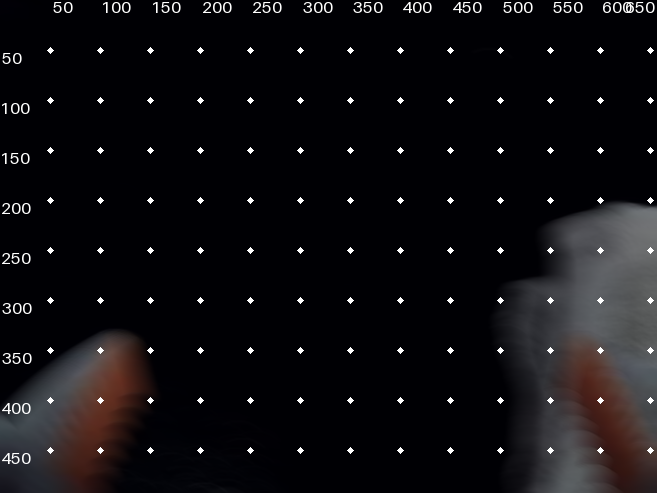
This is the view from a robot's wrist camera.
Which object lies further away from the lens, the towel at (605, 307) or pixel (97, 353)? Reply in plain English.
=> In this photo, of the towel at (605, 307) and pixel (97, 353), the more distant one is the towel at (605, 307).
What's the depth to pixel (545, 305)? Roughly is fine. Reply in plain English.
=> Pixel (545, 305) has a depth from the camera of 157 millimeters.
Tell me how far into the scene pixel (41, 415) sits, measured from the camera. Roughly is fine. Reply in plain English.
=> Pixel (41, 415) is at a depth of 83 millimeters.
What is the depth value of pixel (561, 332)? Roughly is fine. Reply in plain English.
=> In camera coordinates, pixel (561, 332) has a depth of 147 millimeters.
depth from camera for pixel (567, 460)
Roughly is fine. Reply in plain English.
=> The distance from the camera to pixel (567, 460) comes out to 140 millimeters.
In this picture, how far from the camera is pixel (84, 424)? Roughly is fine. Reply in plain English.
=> The camera is separated from pixel (84, 424) by 87 millimeters.
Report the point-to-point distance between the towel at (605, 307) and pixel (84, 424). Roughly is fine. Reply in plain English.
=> The estimated distance from pixel (84, 424) to the towel at (605, 307) is 134 millimeters.
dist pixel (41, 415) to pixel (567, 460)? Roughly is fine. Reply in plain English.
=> The real-world distance between pixel (41, 415) and pixel (567, 460) is approximately 133 millimeters.
